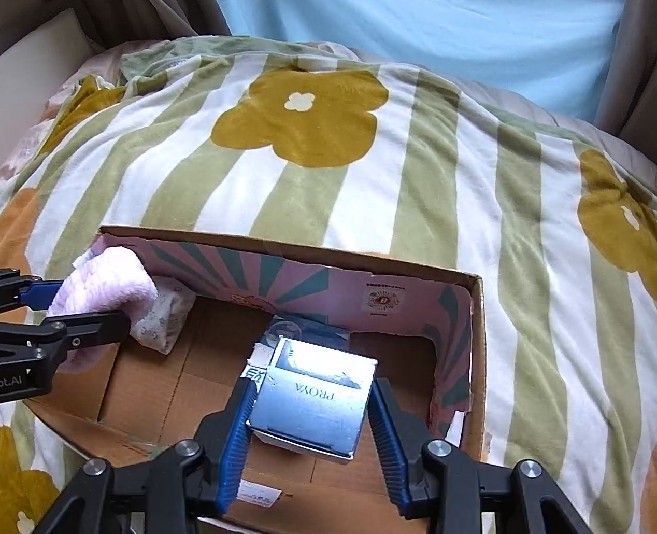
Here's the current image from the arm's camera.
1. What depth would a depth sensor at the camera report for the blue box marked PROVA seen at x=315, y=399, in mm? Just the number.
97
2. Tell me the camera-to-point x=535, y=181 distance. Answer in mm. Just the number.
379
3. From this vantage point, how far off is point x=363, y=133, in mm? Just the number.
398
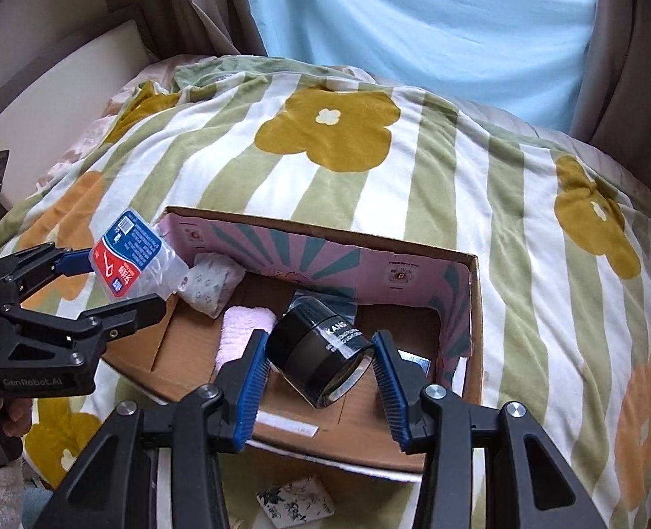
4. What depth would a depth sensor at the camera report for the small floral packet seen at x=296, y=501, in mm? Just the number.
185
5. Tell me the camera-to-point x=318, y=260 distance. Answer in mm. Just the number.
259
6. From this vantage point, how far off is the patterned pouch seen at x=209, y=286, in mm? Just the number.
275
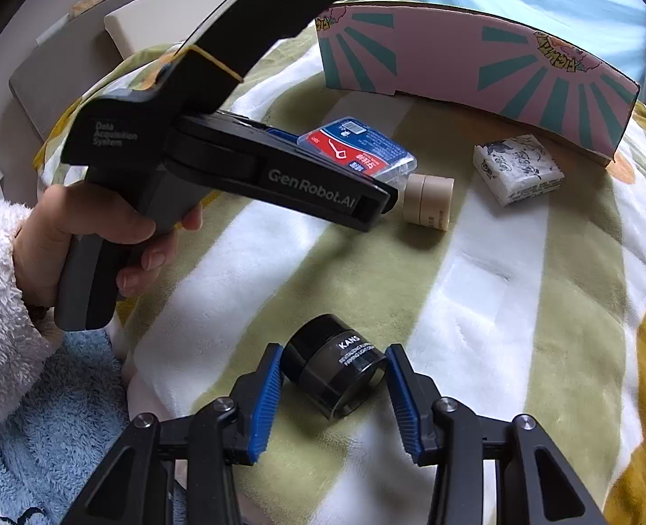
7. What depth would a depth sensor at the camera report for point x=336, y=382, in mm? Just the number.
88
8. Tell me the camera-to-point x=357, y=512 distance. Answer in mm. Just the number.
74
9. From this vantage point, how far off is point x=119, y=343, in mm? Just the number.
180
